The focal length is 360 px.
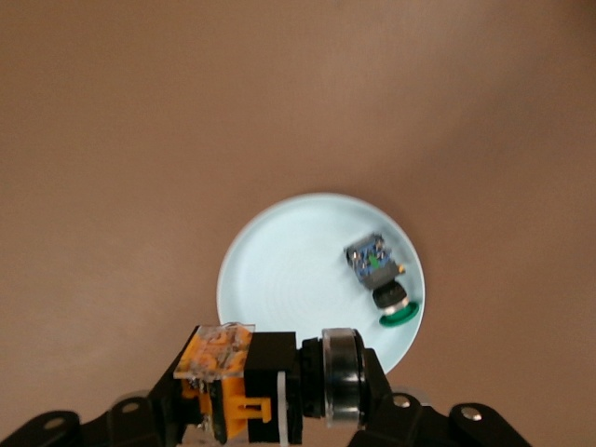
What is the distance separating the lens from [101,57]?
308 millimetres

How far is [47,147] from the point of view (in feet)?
1.031

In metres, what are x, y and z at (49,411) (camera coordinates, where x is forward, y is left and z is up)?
(0.341, 0.239, -0.175)

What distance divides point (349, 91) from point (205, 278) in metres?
0.213

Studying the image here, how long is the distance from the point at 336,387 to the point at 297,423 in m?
0.017

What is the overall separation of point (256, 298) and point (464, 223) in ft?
0.671

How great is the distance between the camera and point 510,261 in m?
0.339

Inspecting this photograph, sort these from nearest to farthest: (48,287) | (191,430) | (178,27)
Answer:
(191,430), (178,27), (48,287)

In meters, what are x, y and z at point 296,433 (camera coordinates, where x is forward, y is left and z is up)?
(0.118, 0.001, -0.068)

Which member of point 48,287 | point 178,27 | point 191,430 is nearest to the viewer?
point 191,430

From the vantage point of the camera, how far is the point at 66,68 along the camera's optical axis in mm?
308

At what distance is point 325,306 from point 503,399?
202 mm

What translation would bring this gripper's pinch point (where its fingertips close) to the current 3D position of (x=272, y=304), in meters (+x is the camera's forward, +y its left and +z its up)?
(0.169, 0.016, -0.009)

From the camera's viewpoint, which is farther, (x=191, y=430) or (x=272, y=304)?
(x=272, y=304)

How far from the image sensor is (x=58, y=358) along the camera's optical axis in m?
0.335

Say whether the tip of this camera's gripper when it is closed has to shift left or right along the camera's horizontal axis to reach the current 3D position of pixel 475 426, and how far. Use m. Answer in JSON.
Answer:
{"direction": "right", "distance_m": 0.057}

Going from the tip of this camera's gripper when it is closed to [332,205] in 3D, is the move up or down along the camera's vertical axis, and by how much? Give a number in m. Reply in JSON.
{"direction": "up", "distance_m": 0.082}

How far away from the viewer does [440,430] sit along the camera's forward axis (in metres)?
0.104

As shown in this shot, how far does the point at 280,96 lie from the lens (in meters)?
0.316

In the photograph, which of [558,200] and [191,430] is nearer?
[191,430]

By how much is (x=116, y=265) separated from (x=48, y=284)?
65 millimetres

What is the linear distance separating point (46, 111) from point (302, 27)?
0.234 meters

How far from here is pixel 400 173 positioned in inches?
12.88

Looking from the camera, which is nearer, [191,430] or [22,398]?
[191,430]

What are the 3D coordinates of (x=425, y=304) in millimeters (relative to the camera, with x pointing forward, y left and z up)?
(340, -117, -72)

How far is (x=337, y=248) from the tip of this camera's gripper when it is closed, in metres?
0.177

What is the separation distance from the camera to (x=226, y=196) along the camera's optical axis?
1.062 ft
